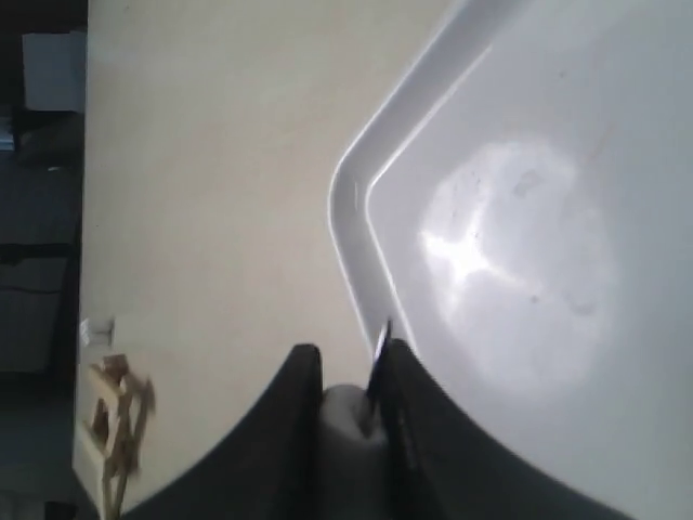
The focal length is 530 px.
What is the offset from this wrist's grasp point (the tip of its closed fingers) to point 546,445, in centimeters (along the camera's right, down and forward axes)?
(5.9, 2.9, 4.2)

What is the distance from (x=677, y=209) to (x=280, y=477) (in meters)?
0.118

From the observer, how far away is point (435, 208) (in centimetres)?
20.2

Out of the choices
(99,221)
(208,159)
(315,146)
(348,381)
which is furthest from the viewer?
(99,221)

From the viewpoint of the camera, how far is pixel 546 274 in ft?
0.536

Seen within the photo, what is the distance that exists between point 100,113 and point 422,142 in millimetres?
608

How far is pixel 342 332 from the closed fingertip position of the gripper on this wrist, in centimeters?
13.2

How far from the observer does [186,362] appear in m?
0.413

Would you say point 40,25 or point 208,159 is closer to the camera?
point 208,159

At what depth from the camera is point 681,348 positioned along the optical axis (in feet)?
0.435

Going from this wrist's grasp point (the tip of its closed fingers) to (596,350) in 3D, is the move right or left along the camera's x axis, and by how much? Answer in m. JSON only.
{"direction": "right", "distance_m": 0.068}

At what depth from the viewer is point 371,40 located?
0.240 metres

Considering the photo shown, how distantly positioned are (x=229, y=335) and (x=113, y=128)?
0.389 metres

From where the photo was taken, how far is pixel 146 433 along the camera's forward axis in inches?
19.07

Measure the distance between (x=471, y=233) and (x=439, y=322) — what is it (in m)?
0.036

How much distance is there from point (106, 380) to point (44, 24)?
136.4 centimetres

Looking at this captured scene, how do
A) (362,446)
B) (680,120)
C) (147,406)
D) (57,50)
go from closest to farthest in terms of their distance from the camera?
1. (362,446)
2. (680,120)
3. (147,406)
4. (57,50)

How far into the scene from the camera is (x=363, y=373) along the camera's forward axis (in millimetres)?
238

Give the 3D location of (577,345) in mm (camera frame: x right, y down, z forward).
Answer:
(67, 31, 155)

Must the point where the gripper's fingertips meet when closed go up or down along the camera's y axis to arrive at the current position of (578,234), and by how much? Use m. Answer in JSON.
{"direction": "up", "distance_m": 0.035}

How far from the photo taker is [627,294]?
0.143 meters

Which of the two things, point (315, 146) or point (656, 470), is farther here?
point (315, 146)

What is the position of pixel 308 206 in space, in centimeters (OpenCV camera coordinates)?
(-2.0, -1.6, 28.0)

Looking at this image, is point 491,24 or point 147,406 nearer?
point 491,24

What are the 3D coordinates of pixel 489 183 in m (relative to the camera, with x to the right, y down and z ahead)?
(0.049, -0.018, 0.181)

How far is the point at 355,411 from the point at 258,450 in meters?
0.027

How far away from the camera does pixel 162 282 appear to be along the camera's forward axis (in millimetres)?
467
